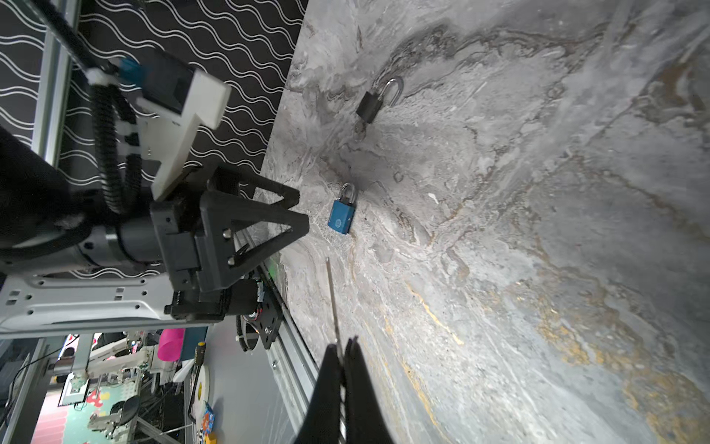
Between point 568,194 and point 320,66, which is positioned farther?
point 320,66

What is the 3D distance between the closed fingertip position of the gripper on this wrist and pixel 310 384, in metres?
0.279

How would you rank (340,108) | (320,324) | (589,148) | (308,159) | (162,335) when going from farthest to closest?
(162,335) > (308,159) > (340,108) > (320,324) > (589,148)

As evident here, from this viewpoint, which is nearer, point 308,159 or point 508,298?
point 508,298

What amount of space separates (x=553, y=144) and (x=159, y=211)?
25.9 centimetres

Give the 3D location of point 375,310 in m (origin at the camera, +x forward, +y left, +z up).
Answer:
(0.262, -0.034, -0.093)

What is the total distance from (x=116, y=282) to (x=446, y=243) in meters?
0.448

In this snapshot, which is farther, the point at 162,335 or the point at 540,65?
the point at 162,335

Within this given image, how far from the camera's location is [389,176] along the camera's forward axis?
27.8cm

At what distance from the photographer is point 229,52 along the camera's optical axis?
59.2cm

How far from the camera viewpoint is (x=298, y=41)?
58.5cm

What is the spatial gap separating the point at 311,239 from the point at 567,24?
0.337 meters

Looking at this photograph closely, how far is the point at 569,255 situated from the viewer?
0.149 m

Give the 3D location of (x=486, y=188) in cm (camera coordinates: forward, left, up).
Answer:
(19.3, -11.2, 2.0)

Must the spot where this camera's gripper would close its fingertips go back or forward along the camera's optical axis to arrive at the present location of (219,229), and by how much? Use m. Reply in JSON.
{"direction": "forward", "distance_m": 0.075}

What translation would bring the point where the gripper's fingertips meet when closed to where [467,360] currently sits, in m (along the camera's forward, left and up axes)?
(0.089, -0.093, -0.049)

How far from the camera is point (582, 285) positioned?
0.467ft

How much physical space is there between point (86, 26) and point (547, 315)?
78.2 centimetres

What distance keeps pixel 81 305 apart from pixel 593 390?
526 millimetres

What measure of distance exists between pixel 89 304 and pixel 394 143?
1.469 ft

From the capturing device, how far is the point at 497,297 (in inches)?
6.88

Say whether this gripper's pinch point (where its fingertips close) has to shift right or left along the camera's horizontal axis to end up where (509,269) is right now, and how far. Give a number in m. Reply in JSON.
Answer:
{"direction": "right", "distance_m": 0.117}

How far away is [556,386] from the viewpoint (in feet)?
0.472

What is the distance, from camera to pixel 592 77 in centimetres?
15.5

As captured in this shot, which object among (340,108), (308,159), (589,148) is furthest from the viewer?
(308,159)

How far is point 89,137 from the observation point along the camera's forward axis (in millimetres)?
508

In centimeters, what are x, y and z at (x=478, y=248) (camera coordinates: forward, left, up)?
(19.1, -10.5, -2.3)
